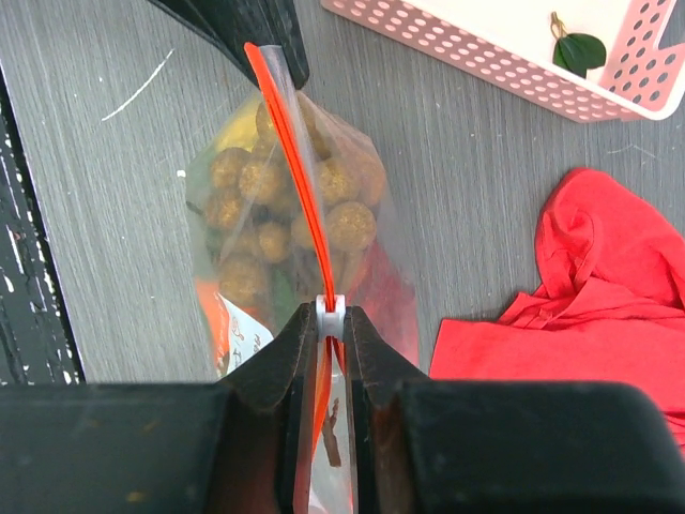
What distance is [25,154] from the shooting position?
0.327 m

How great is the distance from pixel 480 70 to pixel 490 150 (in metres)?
0.072

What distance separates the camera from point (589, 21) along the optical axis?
14.97 inches

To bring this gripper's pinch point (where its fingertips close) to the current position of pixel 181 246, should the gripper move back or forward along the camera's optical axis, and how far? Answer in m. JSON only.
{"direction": "forward", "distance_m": 0.208}

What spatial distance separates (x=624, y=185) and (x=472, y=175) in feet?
0.540

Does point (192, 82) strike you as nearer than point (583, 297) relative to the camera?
Yes

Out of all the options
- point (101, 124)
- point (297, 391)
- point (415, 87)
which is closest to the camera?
point (297, 391)

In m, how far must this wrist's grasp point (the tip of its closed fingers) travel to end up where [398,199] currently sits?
0.251

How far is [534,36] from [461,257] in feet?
0.685

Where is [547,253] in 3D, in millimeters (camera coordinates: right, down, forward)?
(204, -8, 405)

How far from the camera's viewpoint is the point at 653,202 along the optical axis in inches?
16.74

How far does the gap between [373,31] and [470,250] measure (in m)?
0.213

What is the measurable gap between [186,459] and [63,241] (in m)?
0.378

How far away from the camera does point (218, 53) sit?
337 mm

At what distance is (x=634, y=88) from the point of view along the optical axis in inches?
13.90

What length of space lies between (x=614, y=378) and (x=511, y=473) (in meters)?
0.465

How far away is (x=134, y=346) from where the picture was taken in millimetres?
365

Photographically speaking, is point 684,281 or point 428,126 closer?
point 428,126

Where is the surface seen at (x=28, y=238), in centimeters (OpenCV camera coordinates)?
(-25.0, -1.9, 33.7)

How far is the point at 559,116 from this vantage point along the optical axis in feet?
1.289

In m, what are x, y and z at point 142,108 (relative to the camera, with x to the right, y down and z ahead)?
(-0.156, -0.123, 0.335)

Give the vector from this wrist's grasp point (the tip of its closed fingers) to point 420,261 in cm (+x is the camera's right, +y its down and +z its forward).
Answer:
(8.0, -1.8, 24.5)

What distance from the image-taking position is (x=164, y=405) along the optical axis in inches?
1.32

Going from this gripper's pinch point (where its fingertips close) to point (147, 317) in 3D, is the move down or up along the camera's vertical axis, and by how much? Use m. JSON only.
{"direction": "down", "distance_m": 0.030}

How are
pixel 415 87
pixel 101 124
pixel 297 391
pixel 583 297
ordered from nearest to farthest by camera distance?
1. pixel 297 391
2. pixel 101 124
3. pixel 415 87
4. pixel 583 297

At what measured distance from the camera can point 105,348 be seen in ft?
1.186
